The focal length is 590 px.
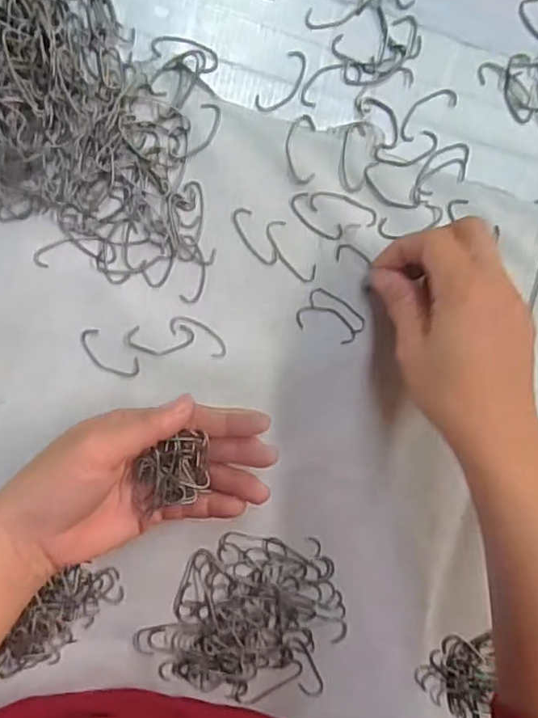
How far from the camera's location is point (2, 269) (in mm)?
324

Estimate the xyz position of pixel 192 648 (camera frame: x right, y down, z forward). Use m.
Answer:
(-0.047, 0.179, 0.361)

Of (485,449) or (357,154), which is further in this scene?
(357,154)

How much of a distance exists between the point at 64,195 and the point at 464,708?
409 mm

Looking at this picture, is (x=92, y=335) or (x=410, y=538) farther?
(x=410, y=538)

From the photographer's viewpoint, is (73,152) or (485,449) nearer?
(485,449)

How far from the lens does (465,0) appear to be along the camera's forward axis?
13.69 inches

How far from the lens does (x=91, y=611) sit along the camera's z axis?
0.348 m

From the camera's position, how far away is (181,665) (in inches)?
14.26

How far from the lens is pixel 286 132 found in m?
0.341

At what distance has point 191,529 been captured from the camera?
358mm

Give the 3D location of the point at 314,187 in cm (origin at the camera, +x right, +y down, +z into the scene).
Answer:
(2.6, -9.8, 34.5)

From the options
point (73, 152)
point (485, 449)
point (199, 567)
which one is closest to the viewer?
point (485, 449)

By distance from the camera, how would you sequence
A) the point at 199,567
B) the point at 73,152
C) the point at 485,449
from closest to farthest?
the point at 485,449
the point at 73,152
the point at 199,567

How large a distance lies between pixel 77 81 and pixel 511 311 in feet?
0.830

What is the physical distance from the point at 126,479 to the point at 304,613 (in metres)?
0.146

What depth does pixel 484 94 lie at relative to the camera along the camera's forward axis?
0.355m

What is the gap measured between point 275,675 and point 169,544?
0.110 meters

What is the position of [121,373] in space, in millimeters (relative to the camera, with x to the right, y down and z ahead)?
(-86, 9, 340)

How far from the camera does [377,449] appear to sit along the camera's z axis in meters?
0.368

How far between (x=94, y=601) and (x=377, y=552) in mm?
175

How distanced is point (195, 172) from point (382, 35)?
0.132 meters

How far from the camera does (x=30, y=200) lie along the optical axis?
0.321m
